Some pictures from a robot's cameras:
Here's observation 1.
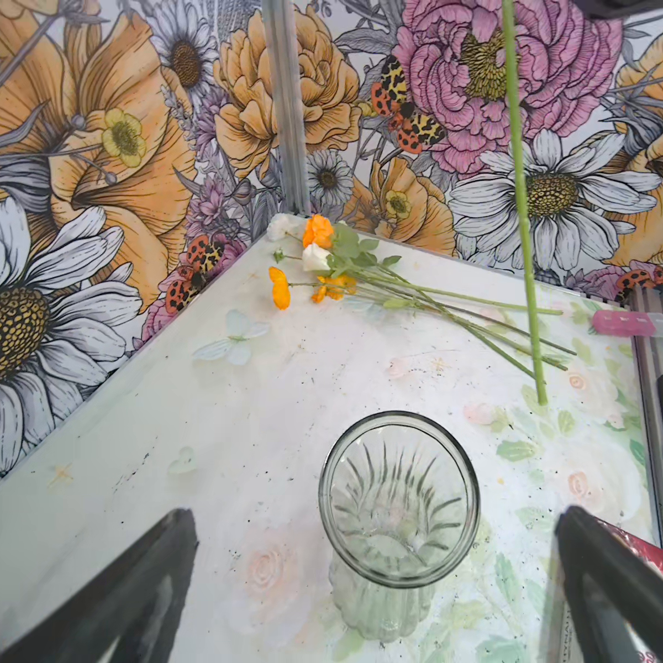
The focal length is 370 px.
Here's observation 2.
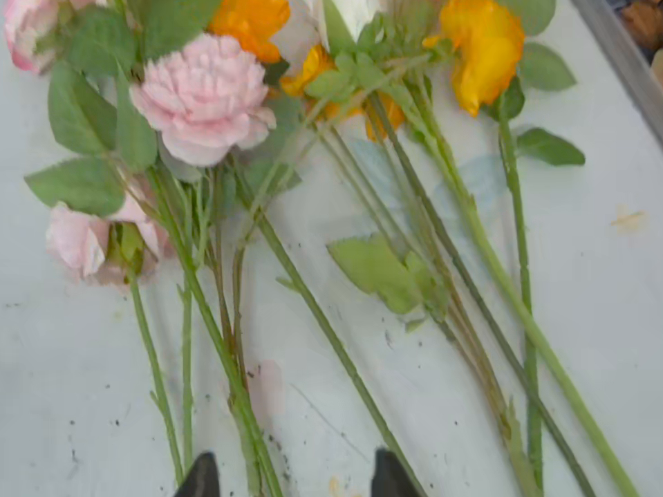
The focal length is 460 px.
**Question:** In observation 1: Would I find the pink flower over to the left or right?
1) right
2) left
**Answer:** 1)

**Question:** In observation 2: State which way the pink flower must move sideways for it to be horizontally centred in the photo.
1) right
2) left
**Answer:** 1)

